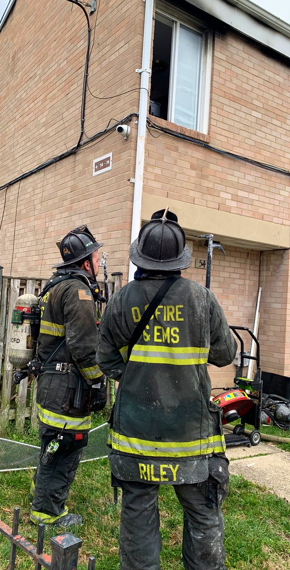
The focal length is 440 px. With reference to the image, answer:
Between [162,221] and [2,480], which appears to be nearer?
[162,221]

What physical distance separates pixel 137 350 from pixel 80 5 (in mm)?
6314

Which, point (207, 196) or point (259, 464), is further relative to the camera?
point (207, 196)

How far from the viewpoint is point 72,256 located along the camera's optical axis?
3505 mm

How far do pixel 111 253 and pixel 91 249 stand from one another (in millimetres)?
2188

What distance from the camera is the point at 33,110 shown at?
8485mm

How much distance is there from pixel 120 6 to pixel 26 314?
479 centimetres

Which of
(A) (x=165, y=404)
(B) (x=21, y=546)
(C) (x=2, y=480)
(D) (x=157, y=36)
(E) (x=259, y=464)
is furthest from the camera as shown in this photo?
(D) (x=157, y=36)

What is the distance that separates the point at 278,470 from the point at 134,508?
2.84 metres

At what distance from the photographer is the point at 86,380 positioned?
325cm

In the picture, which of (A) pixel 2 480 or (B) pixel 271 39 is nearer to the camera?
(A) pixel 2 480

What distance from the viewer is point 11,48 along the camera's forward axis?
982 centimetres

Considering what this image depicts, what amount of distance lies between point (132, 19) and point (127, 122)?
4.70 feet

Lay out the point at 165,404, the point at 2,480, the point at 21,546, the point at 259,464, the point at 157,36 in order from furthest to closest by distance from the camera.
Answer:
1. the point at 157,36
2. the point at 259,464
3. the point at 2,480
4. the point at 165,404
5. the point at 21,546

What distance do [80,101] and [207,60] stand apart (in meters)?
2.04

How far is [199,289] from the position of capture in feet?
7.82

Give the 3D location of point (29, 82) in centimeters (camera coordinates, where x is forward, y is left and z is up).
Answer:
(878, 232, 407)

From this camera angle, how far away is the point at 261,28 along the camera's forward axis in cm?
682

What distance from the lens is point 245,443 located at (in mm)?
5317

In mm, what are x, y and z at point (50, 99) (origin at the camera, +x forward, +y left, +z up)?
(7834, 1690, 3321)

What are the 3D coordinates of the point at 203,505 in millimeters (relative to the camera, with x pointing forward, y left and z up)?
(2301, -305, -1156)

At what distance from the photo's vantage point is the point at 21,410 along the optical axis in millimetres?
4876

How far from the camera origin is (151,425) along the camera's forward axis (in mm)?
2298
